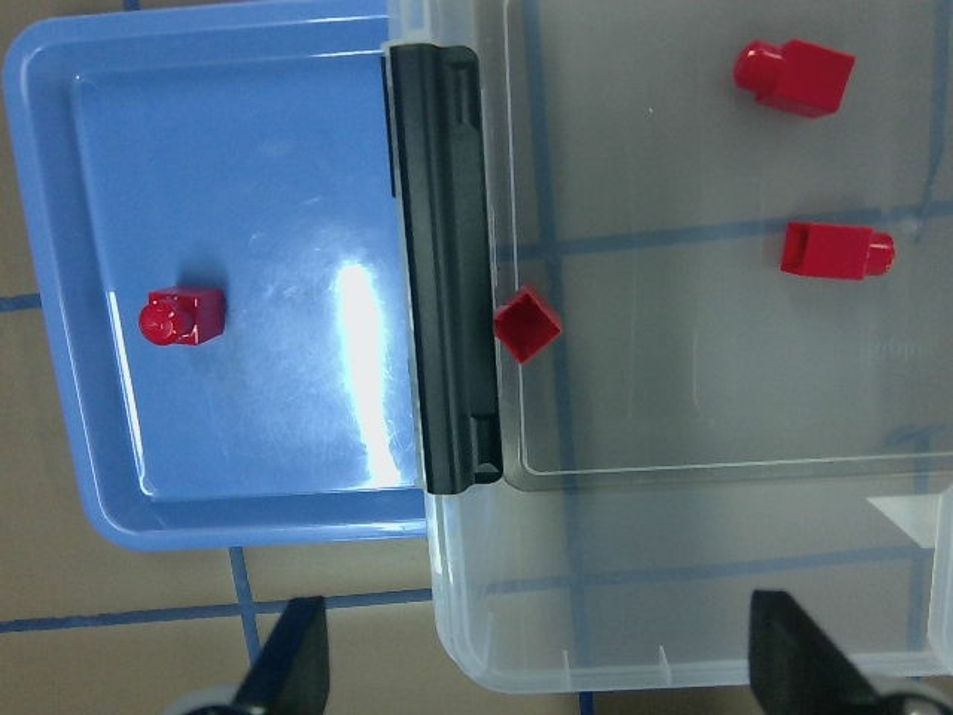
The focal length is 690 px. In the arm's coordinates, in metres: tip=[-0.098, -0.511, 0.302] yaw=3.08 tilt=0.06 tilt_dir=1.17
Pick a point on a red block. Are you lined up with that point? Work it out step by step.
Red block: at (798, 78)
Where the gripper would land: (511, 372)
Error right in the image: about 0.159 m
Error up in the image: about 0.170 m
Image right, in the arm's axes = (cos(yaw), sin(yaw)) = (cos(3.08), sin(3.08)) = (-0.998, 0.062)
Image up, in the arm's axes = (-sin(yaw), cos(yaw)) = (-0.062, -0.998)
Move = error right * image right + error up * image up = 0.159 * (-0.998, 0.062) + 0.170 * (-0.062, -0.998) = (-0.169, -0.160) m
Target = tip + move = (-0.098, -0.511) + (-0.169, -0.160) = (-0.267, -0.671) m
Distance to move = sqrt((-0.169)^2 + (-0.160)^2) = 0.233 m
Lined up (within 0.02 m)? 0.233 >= 0.02, so no
